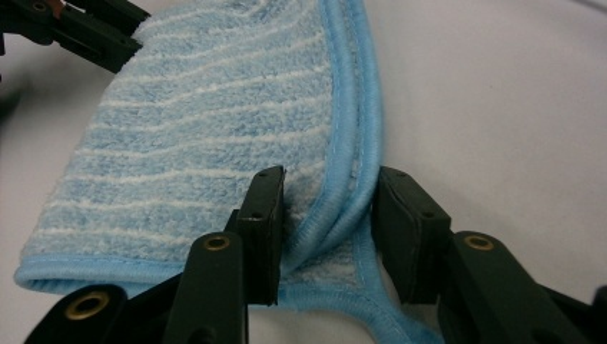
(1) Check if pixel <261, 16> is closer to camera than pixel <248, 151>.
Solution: No.
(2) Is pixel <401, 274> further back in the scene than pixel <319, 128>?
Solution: No.
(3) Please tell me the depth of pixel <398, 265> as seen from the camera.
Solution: 7.6 cm.
